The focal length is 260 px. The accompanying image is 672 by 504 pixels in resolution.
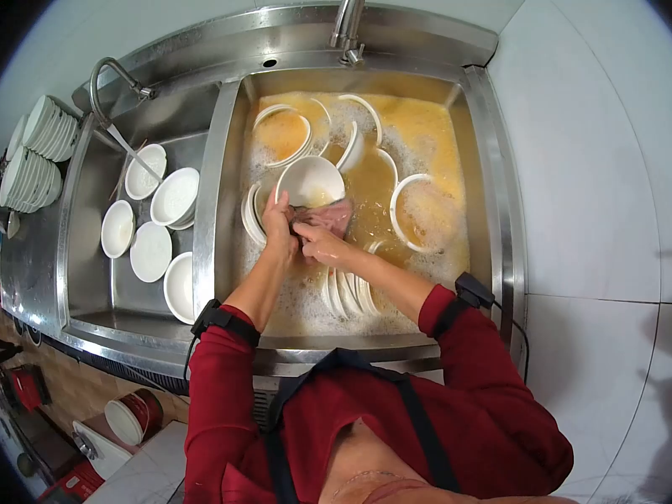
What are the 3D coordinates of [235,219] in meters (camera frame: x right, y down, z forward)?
(-0.214, -0.069, 0.518)

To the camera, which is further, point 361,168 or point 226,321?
point 361,168

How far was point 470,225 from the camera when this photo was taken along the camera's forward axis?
51.5cm

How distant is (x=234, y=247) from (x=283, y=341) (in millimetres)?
221

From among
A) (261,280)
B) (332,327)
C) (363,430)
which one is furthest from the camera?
(332,327)

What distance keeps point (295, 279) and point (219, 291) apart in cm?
15.4

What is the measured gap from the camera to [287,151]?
21.45 inches

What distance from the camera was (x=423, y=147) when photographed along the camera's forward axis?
54.8 centimetres

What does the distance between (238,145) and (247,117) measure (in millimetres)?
85

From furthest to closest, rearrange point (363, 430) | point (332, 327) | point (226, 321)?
point (332, 327) → point (226, 321) → point (363, 430)

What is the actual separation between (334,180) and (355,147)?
0.095 m

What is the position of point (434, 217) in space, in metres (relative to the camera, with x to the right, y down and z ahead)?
(0.217, -0.078, 0.537)

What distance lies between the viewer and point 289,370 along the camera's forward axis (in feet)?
1.287

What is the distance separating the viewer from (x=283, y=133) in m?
0.547

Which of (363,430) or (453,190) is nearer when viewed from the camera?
(363,430)

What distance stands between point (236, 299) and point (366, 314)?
271 mm

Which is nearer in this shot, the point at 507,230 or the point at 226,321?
the point at 226,321

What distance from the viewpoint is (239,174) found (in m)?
0.530

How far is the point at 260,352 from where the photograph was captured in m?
0.425

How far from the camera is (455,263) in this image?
0.533 m

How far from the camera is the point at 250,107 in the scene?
547mm

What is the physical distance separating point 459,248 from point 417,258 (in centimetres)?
10.8

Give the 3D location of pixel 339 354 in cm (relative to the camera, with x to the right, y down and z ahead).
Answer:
(0.3, 12.5, 29.9)
